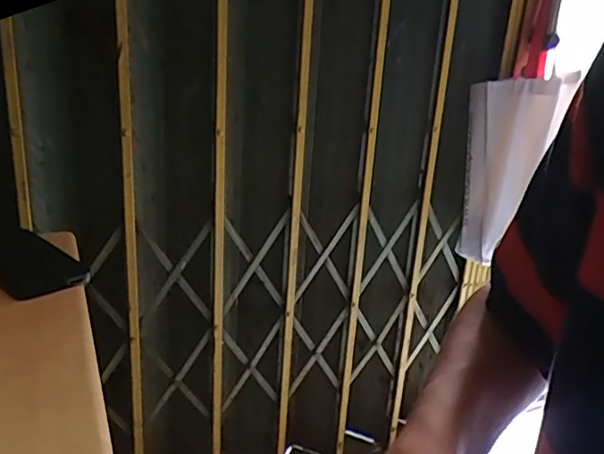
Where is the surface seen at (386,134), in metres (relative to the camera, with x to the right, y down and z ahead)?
(0.169, -0.185, 1.132)

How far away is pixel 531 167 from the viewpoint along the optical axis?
3.841ft

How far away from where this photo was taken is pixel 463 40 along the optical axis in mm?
1104

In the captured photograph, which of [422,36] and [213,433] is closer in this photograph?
[422,36]

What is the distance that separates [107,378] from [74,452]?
2.416 ft

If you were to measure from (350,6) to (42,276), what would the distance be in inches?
26.73

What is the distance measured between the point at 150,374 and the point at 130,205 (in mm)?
336

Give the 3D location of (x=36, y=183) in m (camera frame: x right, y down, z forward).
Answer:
(-0.439, -0.072, 0.932)

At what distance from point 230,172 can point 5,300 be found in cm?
59.8

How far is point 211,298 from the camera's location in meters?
1.076

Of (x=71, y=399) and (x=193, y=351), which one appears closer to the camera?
(x=71, y=399)

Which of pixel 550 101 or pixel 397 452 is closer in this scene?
pixel 397 452

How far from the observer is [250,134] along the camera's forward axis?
3.606ft

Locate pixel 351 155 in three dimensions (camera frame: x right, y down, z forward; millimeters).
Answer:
(100, -145, 1136)

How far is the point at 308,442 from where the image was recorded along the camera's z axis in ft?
4.562

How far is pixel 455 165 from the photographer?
1.224 m

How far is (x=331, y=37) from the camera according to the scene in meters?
1.018

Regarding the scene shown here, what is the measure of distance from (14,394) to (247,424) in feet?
3.051

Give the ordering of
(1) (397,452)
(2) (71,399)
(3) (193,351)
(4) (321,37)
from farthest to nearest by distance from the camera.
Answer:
1. (3) (193,351)
2. (4) (321,37)
3. (2) (71,399)
4. (1) (397,452)

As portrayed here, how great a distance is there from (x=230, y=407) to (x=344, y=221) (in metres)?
0.464

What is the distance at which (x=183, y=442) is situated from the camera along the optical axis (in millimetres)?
1213

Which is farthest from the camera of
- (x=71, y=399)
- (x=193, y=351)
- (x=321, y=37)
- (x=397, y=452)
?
(x=193, y=351)

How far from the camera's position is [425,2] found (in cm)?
104.1
